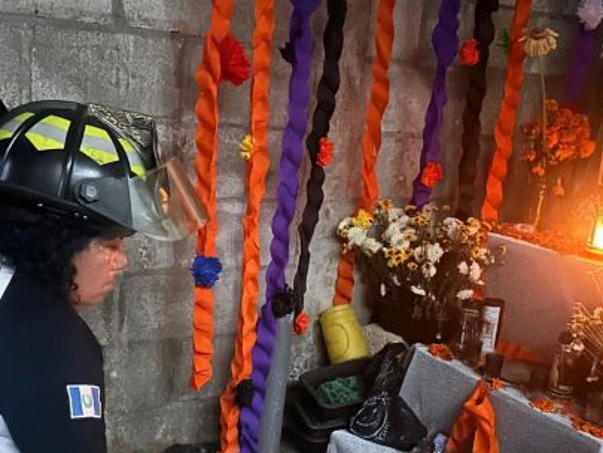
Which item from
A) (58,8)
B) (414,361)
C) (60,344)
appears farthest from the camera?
(414,361)

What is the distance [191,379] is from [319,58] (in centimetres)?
155

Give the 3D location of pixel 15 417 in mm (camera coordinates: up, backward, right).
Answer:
(-338, -1304, -504)

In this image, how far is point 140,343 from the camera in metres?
3.17

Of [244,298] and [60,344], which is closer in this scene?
[60,344]

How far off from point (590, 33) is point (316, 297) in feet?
6.29

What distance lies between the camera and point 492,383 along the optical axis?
2878 mm

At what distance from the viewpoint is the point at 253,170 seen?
9.94 feet

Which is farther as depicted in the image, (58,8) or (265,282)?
(265,282)

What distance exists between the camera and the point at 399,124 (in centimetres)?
364

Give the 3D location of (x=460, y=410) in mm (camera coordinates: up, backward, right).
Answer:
(-764, -3021, 662)

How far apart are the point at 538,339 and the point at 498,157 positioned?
0.94 metres

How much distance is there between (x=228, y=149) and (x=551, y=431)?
5.62ft

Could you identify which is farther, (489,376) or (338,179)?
(338,179)

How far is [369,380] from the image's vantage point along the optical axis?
3.38m

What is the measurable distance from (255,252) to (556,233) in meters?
1.38

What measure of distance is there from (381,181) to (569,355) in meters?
1.31

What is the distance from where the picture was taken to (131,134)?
5.79 feet

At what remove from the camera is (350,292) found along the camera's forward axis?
366cm

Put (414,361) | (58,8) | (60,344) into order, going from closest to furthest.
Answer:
(60,344) → (58,8) → (414,361)

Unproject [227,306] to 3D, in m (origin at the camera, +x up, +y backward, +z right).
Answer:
(-0.36, -3.37, -0.34)

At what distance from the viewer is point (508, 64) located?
356 centimetres

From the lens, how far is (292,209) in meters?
3.16
